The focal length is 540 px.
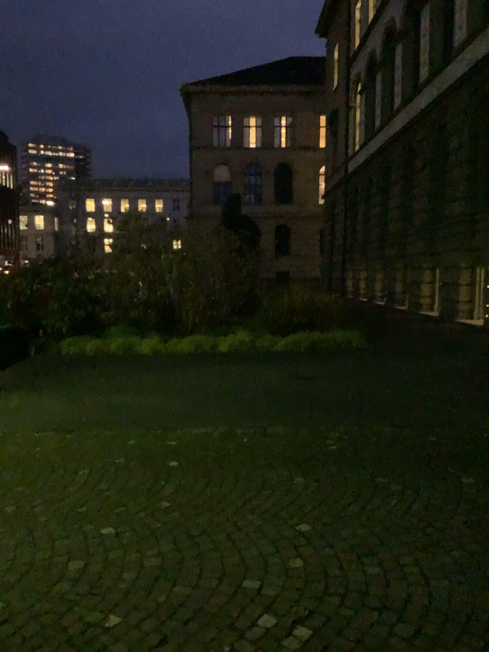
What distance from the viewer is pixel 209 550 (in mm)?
3150

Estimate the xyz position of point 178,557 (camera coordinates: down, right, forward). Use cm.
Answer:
(135, -37, 307)

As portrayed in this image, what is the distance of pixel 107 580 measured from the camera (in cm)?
286

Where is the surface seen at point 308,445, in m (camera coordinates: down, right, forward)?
(1.14, 0.58, 4.87)

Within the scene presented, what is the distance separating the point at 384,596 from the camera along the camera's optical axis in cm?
269

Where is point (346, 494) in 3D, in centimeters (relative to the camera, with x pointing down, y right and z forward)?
(126, 74, 389)

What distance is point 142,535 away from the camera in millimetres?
3350

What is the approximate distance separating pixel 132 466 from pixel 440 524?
7.92 feet

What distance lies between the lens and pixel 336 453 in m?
4.68

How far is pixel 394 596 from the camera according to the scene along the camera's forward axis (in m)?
2.69

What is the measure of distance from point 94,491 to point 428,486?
2.46 m

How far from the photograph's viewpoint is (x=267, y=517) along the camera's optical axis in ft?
11.7

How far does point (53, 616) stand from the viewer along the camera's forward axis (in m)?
2.58

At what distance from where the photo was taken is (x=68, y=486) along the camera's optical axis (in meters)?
4.11
